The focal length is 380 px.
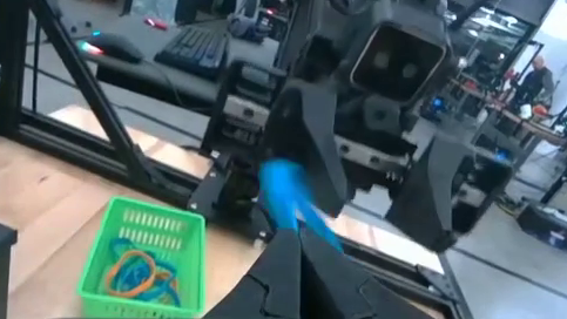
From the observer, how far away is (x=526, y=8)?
451.9 centimetres

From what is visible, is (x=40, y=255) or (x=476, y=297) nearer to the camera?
(x=40, y=255)

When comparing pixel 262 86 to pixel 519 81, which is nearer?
pixel 262 86

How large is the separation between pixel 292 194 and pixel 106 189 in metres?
0.44

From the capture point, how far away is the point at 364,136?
9.26 inches

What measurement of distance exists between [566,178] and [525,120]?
0.77 metres

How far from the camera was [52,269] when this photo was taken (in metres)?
0.38

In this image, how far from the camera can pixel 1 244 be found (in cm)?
24.3

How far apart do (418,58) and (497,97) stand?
16.867 feet

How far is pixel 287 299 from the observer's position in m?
0.07

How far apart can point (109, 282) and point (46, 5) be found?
13.92 inches

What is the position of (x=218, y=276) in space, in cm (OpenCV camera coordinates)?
(-8.2, 14.7, 47.0)

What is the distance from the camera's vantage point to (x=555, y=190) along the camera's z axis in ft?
14.23

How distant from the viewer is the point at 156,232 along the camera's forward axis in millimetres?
462

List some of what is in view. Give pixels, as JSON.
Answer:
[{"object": "blue band", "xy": [297, 214]}]

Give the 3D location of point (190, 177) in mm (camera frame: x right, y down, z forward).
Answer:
(-152, 30, 616)

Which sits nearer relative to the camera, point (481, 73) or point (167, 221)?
point (167, 221)

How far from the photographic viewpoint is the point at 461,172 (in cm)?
22.7
